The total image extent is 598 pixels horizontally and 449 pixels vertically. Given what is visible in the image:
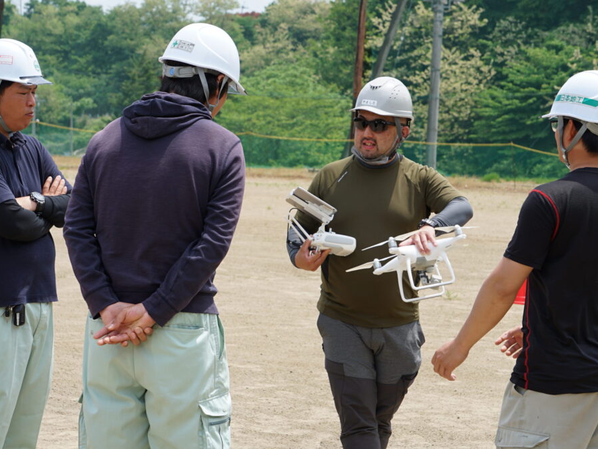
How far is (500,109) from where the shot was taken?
48.1 meters

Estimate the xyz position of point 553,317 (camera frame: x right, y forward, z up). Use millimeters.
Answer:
(985, 3134, -360)

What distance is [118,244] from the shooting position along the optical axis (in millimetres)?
3252

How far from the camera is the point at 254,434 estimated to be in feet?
18.9

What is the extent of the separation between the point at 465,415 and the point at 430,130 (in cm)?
2512

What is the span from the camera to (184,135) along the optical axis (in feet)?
10.6

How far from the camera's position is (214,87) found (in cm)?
346

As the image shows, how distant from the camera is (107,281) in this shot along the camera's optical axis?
3.28m

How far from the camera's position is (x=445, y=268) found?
12.3m

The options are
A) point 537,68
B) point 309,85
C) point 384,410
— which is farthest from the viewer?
point 309,85

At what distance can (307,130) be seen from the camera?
183 feet

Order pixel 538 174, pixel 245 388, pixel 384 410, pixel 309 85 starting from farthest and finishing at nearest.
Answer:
pixel 309 85 → pixel 538 174 → pixel 245 388 → pixel 384 410

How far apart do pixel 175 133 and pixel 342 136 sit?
5186 cm

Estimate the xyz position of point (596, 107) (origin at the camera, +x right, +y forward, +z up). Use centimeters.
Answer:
(117, 319, 46)

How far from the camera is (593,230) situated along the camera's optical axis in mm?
3073

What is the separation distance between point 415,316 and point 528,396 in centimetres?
136

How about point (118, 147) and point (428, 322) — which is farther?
point (428, 322)

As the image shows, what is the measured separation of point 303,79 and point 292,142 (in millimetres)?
19943

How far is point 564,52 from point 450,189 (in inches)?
1849

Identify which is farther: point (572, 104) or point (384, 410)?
point (384, 410)

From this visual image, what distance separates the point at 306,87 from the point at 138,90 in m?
14.9

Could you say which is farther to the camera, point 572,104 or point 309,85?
point 309,85

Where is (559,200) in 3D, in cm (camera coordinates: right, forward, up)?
(98, 305, 9)
